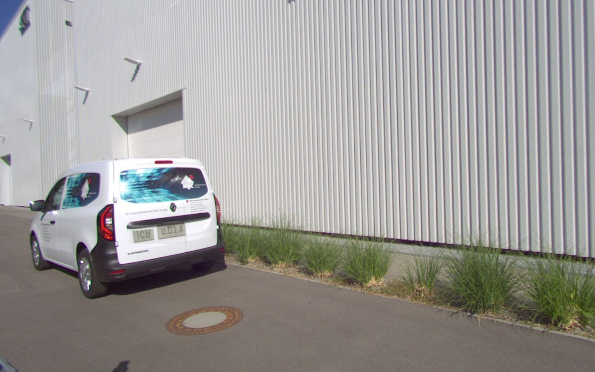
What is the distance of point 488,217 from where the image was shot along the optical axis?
19.9 ft

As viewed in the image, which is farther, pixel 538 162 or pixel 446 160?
pixel 446 160

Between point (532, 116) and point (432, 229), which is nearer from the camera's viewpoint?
point (532, 116)

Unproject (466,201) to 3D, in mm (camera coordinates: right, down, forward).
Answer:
(2812, 250, 6314)

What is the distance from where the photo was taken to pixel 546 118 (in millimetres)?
5422

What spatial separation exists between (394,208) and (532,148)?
257 cm

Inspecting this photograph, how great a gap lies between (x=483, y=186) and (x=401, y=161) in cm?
152

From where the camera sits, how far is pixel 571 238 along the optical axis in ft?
17.4

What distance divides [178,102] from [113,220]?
1054 cm

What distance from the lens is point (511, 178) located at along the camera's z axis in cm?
585

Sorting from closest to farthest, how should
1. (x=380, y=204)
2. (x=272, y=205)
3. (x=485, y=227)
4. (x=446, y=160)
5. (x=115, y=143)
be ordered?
1. (x=485, y=227)
2. (x=446, y=160)
3. (x=380, y=204)
4. (x=272, y=205)
5. (x=115, y=143)

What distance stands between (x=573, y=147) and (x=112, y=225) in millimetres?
6279

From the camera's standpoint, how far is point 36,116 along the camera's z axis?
27281 millimetres

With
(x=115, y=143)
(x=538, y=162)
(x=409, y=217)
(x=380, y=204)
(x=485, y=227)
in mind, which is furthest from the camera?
(x=115, y=143)

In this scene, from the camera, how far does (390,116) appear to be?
7308 mm

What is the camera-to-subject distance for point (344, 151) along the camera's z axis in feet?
26.8

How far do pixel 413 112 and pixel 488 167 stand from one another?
5.47 ft

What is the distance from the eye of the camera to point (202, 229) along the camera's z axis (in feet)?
18.3

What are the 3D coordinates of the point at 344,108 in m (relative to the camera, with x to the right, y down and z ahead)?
(0.99, -1.59, 8.10)

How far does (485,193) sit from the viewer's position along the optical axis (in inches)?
240

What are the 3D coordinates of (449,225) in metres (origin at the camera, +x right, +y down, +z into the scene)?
(2.60, 0.65, 6.55)

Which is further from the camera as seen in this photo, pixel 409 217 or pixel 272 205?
pixel 272 205

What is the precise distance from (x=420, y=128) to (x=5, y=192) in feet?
139
